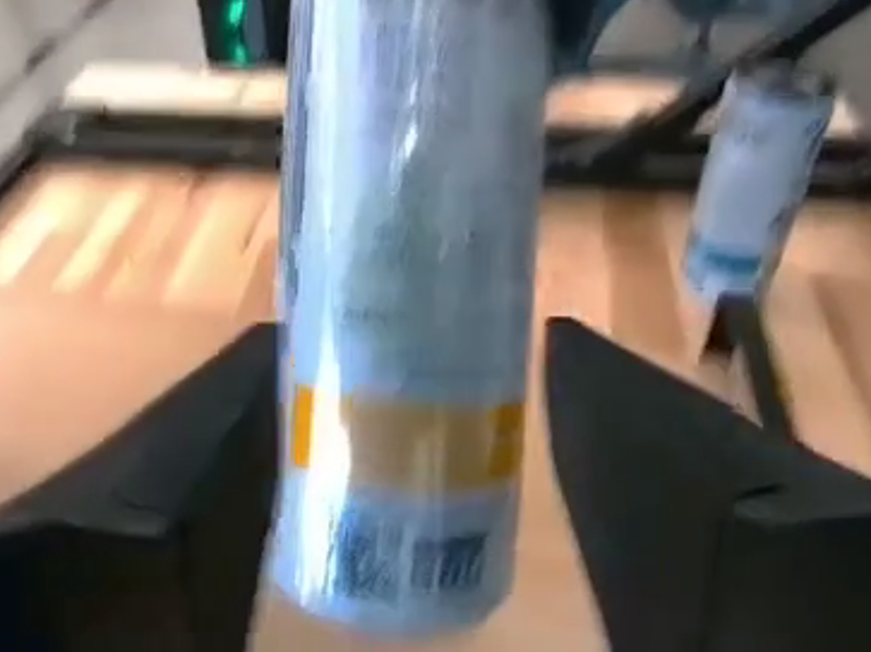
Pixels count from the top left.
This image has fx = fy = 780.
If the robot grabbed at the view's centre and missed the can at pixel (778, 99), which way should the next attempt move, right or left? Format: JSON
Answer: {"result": "right"}
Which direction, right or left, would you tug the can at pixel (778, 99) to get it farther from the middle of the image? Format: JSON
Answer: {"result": "right"}
